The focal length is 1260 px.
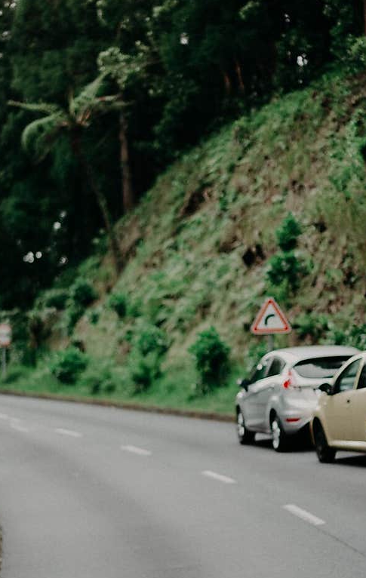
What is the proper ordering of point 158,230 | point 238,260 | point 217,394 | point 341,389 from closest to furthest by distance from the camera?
point 341,389
point 217,394
point 238,260
point 158,230

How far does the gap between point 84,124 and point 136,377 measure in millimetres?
12857

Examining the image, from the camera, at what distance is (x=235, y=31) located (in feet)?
140

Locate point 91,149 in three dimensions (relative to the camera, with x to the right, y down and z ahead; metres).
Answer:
(-3.79, -5.80, 52.89)

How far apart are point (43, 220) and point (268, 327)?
28.5m

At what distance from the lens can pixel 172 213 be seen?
1881 inches

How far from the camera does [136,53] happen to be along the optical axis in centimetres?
4766

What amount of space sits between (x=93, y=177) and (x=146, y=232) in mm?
3690

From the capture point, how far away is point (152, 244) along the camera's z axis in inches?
1910

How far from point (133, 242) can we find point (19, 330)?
8.53m

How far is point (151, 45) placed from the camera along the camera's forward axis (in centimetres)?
4789

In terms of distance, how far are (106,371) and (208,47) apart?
452 inches

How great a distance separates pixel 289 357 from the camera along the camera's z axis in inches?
837

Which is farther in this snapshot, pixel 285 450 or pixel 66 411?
pixel 66 411

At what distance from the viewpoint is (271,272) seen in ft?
114

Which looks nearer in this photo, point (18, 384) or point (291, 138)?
point (291, 138)

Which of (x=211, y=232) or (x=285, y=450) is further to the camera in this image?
(x=211, y=232)

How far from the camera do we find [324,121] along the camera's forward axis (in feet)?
128

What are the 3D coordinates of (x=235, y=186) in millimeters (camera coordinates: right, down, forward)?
(1768, -3488, 43055)

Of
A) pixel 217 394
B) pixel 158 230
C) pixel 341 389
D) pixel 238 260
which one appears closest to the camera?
pixel 341 389

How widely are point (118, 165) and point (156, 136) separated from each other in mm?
3716

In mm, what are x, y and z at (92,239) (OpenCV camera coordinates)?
(-4050, -2204, 56750)

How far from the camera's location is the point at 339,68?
39992 mm
